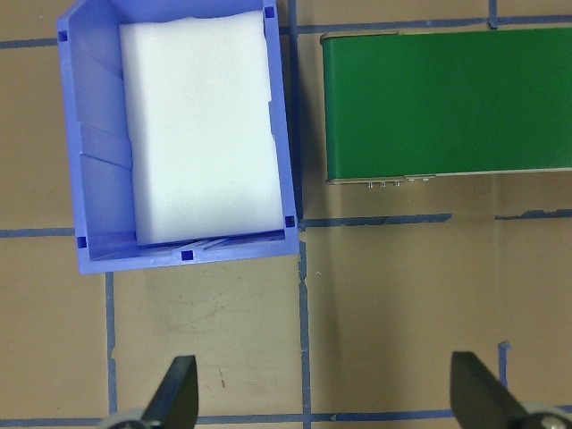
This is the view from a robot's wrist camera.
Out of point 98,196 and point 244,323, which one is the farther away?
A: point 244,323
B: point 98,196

A

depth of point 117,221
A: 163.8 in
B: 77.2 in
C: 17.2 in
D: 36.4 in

C

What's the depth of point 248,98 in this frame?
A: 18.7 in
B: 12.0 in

A

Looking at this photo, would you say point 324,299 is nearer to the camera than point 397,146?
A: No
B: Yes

A

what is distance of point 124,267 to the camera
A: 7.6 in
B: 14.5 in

B

